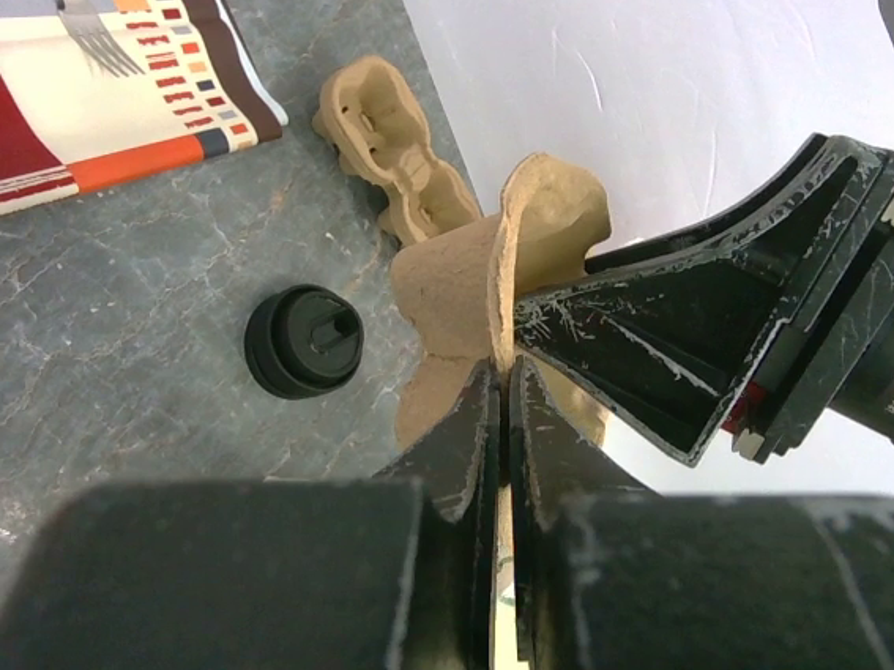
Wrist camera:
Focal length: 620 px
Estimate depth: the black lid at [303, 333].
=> Approximately 47.2 centimetres.
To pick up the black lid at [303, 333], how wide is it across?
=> The black lid at [303, 333]: about 8.9 centimetres.
